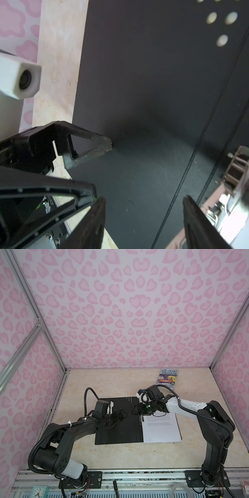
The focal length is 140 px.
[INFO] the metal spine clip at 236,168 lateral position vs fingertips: right by 7.2cm
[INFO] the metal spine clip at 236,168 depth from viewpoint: 10.5cm
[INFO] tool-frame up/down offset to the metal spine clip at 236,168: up by 1.3cm
